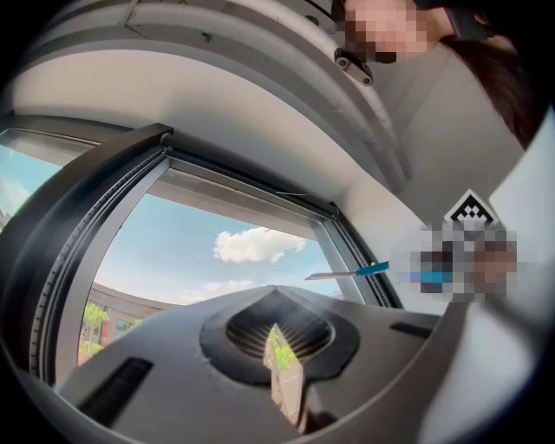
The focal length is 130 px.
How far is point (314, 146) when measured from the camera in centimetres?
50.3

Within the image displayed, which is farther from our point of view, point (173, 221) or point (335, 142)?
point (335, 142)

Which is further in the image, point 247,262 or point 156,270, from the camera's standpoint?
point 247,262

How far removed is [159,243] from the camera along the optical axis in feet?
1.046

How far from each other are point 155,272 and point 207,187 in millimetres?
331

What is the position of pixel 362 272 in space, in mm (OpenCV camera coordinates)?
(182, 103, 221)

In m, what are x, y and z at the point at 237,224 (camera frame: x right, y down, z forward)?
(-0.135, 0.011, 0.499)

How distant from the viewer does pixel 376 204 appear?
1.682 ft

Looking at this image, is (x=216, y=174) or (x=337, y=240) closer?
(x=216, y=174)

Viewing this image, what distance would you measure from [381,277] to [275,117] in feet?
2.445

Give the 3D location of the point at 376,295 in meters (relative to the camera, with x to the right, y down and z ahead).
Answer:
(0.414, 0.292, 0.394)

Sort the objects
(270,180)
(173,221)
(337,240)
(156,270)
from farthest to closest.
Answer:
(337,240)
(270,180)
(173,221)
(156,270)

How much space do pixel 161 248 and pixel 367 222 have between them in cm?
81.4

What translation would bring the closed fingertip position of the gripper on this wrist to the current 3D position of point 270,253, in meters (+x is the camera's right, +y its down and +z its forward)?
(-0.012, 0.074, 0.398)

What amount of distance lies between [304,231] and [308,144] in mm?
420

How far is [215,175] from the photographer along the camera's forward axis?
0.383m

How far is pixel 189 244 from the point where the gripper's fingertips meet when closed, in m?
0.375

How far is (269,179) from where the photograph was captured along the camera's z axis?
18.81 inches

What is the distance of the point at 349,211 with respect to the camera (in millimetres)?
638

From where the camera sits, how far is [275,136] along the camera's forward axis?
0.448m

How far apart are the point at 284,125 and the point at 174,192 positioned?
0.464m

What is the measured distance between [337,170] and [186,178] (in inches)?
27.02

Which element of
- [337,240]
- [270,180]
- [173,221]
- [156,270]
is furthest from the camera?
[337,240]

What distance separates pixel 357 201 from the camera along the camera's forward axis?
602mm

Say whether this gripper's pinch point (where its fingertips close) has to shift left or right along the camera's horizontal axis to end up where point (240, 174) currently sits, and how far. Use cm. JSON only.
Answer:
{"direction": "left", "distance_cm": 11.3}

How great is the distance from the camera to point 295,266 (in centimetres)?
52.9

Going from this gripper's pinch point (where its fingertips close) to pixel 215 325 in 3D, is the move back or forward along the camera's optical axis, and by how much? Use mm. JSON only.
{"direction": "back", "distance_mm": 59}
